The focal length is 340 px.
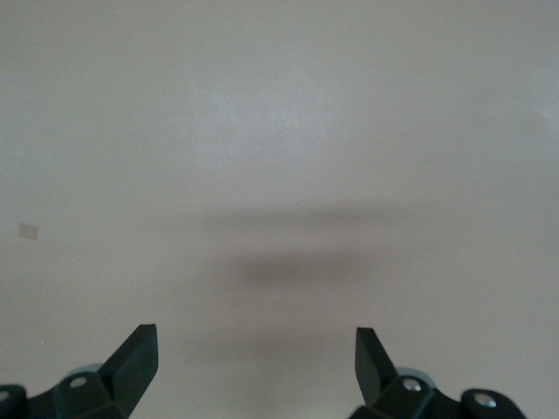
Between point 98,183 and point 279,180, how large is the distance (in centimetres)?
28.9

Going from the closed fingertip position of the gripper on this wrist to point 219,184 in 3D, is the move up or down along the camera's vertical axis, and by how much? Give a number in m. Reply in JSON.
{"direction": "up", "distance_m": 0.101}

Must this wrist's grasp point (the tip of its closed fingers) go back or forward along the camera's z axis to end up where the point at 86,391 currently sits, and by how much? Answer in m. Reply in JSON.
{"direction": "back", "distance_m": 0.062}

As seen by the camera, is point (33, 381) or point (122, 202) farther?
point (33, 381)

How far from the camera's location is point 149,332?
0.143 metres

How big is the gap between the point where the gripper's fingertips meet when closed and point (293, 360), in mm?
464

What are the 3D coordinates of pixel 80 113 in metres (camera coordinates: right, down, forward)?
(-0.310, -0.151, 0.517)

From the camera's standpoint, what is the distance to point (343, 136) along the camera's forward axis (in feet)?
1.729

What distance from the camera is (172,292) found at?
0.562m

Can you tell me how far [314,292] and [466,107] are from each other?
0.380m

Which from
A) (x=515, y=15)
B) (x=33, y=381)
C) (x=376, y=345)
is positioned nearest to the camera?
(x=376, y=345)

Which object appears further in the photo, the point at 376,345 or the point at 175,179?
the point at 175,179

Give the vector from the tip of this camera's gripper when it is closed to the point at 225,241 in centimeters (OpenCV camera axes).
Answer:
(-8.0, -1.0, 38.5)

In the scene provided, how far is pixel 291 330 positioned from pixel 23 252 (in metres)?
0.461

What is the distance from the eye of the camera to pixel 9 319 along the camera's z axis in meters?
0.565

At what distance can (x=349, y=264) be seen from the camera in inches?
21.96

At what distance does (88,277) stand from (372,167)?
49.8 cm

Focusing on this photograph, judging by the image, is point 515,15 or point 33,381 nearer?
point 515,15

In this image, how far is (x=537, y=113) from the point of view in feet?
1.723

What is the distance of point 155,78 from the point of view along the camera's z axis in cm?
51.1

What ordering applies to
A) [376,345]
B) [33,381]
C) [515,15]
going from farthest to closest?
1. [33,381]
2. [515,15]
3. [376,345]

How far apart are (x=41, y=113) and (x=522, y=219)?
785 millimetres

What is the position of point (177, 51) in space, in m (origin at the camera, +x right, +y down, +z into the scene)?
(-0.157, -0.241, 0.505)

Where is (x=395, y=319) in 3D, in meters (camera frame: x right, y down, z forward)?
(0.193, 0.184, 0.573)

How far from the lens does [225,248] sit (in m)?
0.551

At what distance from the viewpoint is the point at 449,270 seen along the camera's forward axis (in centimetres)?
56.1

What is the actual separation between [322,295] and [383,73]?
0.365 meters
